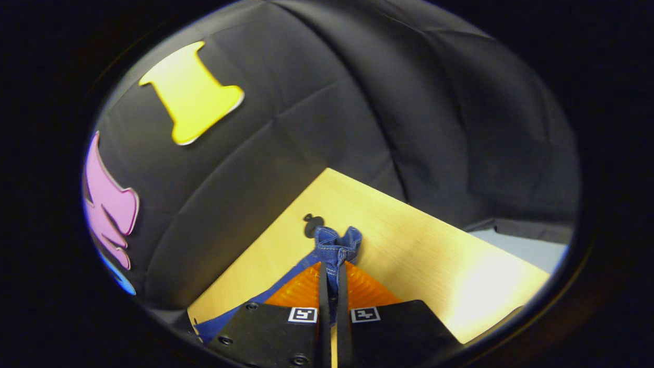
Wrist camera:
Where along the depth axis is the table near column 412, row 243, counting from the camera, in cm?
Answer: 18.2 cm.
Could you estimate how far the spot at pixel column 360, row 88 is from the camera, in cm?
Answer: 44.1 cm.
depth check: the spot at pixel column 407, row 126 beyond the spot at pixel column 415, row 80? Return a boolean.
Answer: True
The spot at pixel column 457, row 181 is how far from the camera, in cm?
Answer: 45.9 cm.
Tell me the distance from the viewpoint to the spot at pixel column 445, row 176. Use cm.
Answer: 48.5 cm.
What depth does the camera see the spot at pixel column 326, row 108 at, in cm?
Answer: 41.2 cm.
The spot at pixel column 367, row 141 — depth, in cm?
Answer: 53.6 cm.
